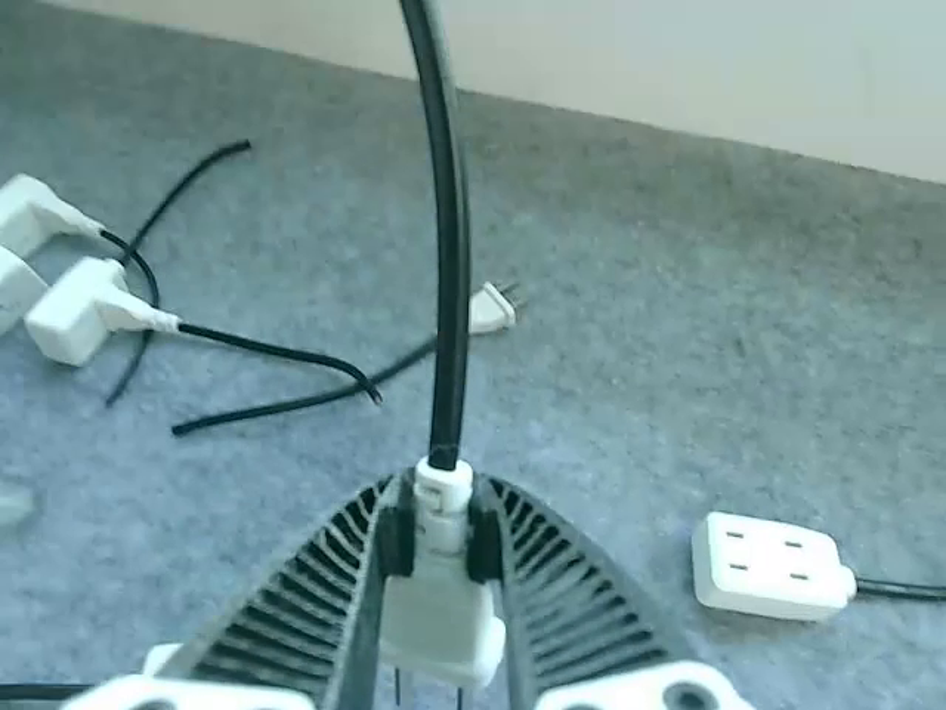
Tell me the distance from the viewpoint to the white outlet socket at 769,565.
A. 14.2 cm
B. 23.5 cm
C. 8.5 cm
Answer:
B
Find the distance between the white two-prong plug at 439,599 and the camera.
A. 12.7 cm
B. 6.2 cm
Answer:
A
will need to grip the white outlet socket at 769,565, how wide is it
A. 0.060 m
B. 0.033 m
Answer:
B
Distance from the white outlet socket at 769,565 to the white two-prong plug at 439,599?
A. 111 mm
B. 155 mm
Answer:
B
